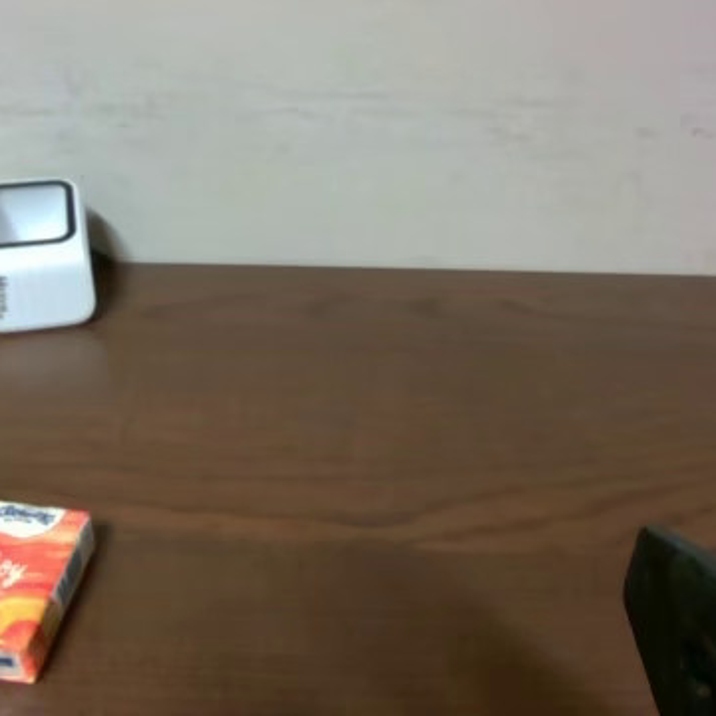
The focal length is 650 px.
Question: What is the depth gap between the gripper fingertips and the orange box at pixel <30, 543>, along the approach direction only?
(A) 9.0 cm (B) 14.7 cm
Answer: (B)

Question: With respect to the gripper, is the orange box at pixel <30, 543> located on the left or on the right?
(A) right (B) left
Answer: (B)

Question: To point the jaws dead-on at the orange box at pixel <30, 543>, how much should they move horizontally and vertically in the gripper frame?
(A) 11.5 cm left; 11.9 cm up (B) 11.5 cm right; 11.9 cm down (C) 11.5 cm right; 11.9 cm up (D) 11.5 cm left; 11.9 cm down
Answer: (D)

